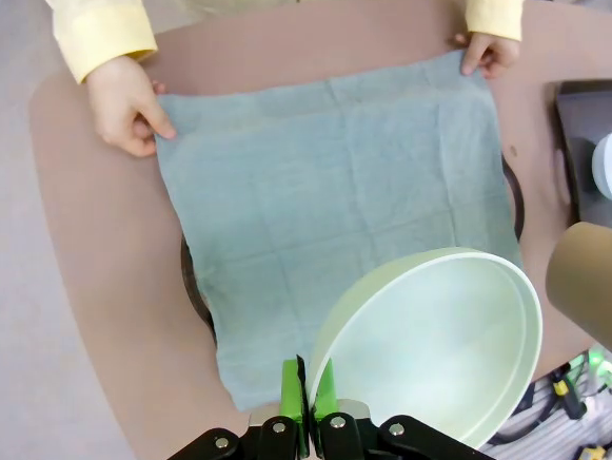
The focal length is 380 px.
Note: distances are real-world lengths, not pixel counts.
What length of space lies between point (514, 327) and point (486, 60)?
401 mm

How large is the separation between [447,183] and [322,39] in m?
0.235

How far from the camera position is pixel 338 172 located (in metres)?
0.428

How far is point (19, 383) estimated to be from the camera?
41.19 inches

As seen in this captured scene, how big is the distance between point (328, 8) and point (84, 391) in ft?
4.495

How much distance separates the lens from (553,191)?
51.0cm

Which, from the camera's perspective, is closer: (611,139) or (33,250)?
(611,139)

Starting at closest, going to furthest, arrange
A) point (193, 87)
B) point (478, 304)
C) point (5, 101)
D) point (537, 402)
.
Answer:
point (478, 304), point (193, 87), point (537, 402), point (5, 101)

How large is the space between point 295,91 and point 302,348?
293 millimetres

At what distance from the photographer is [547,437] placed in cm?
73.0

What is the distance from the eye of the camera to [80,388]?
111.4 cm

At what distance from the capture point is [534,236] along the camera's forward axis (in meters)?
0.508

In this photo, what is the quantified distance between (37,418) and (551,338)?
1.617 metres

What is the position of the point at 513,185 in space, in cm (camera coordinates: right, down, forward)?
(29.7, -6.6, 49.0)

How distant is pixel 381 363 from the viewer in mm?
182

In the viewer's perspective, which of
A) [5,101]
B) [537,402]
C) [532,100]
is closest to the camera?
[532,100]

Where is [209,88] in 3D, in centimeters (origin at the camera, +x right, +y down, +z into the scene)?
(-10.7, -15.9, 39.7)

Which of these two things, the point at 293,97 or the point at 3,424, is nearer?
the point at 293,97

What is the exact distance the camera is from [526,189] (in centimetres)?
50.4

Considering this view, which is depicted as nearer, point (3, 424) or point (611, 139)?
point (611, 139)

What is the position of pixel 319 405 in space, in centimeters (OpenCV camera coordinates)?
(0.5, 6.2, 12.6)

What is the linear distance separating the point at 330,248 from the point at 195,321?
17.3 cm

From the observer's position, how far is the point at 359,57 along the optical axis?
17.28 inches
